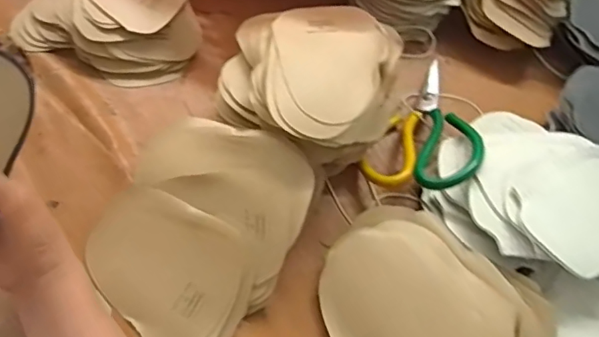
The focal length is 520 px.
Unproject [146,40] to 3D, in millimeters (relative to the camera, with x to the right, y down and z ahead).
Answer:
(-162, -136, 524)

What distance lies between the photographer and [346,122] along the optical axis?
44.2cm

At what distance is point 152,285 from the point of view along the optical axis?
0.429 metres

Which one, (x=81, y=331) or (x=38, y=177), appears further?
(x=38, y=177)

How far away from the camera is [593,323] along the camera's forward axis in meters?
0.475

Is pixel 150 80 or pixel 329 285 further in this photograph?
pixel 150 80

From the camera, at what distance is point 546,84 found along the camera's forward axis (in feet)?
2.003

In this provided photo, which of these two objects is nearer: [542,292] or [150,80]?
[542,292]

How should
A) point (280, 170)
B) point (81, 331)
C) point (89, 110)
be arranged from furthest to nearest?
point (89, 110)
point (280, 170)
point (81, 331)

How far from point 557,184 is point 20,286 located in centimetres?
44.1

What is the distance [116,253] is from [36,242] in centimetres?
9.2

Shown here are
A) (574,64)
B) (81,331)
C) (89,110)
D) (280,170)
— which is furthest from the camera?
(574,64)

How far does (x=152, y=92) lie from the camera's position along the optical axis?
0.523 meters

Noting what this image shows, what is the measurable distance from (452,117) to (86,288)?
1.214ft

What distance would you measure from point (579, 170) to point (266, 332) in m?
0.301

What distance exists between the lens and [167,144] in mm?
471

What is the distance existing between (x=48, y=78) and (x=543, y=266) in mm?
495

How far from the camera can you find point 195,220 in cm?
43.7

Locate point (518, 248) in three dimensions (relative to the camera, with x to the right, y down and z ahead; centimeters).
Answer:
(17.4, 6.4, 47.1)

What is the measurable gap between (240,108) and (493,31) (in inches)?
11.97

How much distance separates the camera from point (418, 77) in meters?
0.600

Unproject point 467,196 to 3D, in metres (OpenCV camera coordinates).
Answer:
(0.141, 0.022, 0.485)

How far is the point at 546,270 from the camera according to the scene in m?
0.491
